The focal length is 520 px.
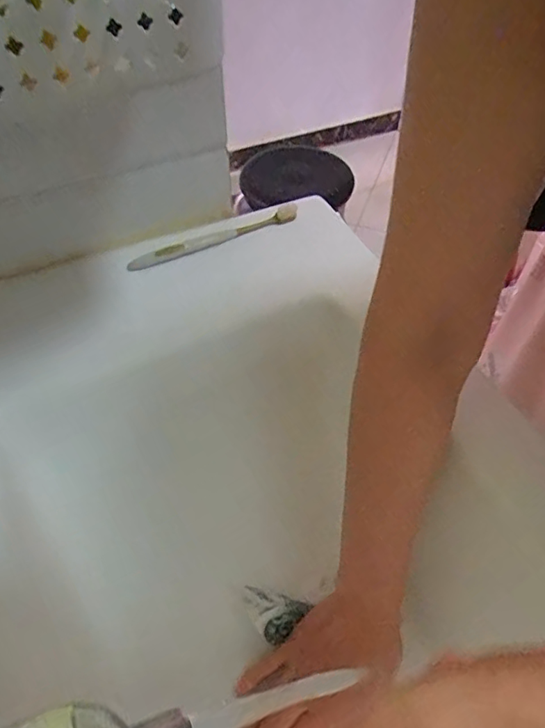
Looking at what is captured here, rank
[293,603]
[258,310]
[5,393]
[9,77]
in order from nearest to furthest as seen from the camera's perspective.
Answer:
[9,77], [5,393], [293,603], [258,310]

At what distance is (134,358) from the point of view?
1.472ft

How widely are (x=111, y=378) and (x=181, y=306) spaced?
0.09 metres

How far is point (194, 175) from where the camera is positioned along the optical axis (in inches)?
19.64

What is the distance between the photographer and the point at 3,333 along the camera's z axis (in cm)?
41.2

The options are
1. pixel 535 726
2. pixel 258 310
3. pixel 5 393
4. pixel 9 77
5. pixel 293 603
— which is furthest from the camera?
pixel 258 310

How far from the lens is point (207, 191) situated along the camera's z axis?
1.736 ft

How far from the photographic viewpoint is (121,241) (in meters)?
0.51

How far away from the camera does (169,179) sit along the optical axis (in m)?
0.48

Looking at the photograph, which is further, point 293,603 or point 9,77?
point 293,603

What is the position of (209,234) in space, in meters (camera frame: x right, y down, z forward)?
(-0.063, -0.130, 0.516)

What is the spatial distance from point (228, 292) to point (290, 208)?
0.420 ft

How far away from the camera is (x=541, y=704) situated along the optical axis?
20.4 cm

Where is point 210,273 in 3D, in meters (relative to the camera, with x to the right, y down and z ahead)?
(-0.059, -0.087, 0.498)

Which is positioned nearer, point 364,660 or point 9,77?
point 9,77

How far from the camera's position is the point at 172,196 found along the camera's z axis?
19.72 inches

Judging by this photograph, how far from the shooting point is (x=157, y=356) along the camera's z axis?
457 mm

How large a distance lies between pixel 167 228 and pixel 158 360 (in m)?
0.16

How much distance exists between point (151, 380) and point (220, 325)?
7.9cm

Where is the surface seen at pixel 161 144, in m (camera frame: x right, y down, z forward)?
(-0.093, -0.184, 0.432)

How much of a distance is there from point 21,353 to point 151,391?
0.361ft

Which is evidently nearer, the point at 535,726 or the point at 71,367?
the point at 535,726
